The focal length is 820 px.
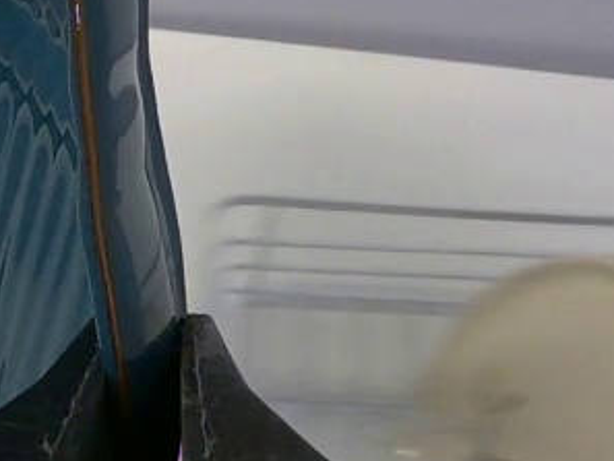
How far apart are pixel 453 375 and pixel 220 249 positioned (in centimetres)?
15.3

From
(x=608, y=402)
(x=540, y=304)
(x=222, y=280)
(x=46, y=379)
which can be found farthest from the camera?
(x=222, y=280)

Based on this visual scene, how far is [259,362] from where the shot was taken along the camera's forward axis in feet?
1.543

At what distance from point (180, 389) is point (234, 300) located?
372 millimetres

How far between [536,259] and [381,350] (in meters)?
0.117

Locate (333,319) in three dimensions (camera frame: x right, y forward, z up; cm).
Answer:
(1.4, 48.9, -5.2)

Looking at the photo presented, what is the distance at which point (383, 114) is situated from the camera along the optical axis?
1.796 feet

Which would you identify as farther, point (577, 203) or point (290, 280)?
point (577, 203)

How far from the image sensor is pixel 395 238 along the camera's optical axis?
0.515 meters

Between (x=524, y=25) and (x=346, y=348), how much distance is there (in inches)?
9.54

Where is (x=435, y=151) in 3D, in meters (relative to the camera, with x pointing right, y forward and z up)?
(0.081, 0.544, 0.051)

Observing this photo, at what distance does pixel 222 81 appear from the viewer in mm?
536

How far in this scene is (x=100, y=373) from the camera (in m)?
0.109

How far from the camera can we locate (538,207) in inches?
21.31

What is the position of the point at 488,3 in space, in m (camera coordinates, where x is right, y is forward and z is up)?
(0.112, 0.531, 0.143)

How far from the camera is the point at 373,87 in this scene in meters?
0.554

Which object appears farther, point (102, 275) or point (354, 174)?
point (354, 174)

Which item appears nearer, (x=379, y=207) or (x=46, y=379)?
(x=46, y=379)

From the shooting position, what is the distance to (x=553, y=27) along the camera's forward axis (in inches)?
21.81

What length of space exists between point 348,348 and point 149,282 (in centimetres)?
37.8

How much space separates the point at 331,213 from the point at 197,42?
0.491 feet

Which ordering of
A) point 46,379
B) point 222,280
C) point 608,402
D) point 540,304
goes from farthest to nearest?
point 222,280, point 540,304, point 608,402, point 46,379

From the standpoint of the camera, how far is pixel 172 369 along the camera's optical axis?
0.118 m
